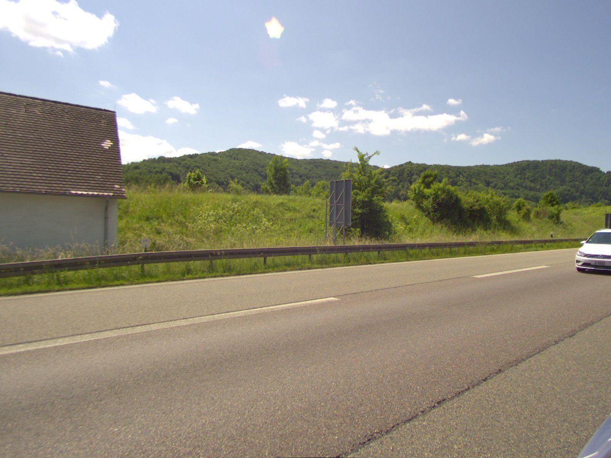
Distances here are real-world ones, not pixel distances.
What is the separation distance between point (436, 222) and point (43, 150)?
1001 inches

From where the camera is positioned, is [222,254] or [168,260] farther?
[222,254]

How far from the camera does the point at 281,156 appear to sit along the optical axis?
35.2m

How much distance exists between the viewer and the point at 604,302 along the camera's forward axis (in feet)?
24.3

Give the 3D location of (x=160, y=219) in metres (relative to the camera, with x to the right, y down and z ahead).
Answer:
(-9.52, -0.60, 25.37)

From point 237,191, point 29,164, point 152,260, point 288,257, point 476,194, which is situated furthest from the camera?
point 476,194

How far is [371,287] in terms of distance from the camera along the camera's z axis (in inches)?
362

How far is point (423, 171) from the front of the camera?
45.0m

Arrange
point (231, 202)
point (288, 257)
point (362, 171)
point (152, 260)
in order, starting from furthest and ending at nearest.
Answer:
1. point (231, 202)
2. point (362, 171)
3. point (288, 257)
4. point (152, 260)

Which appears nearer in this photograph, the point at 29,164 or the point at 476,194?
the point at 29,164

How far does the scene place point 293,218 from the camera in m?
26.4

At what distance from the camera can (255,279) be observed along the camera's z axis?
418 inches

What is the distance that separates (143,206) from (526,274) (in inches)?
920

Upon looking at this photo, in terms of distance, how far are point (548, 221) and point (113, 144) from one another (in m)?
43.0

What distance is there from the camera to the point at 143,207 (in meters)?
26.3

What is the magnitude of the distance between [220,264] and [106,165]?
8.23 metres

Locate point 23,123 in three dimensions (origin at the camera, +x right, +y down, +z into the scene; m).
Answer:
(-11.65, -4.21, 16.10)

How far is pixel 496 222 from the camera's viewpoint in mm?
32898

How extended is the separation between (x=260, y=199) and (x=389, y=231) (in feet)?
31.6

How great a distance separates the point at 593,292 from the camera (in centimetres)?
863

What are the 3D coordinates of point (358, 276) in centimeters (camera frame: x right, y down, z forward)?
(160, 136, 1124)

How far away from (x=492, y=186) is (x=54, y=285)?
35.7 m

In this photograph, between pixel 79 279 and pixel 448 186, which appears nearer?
pixel 79 279
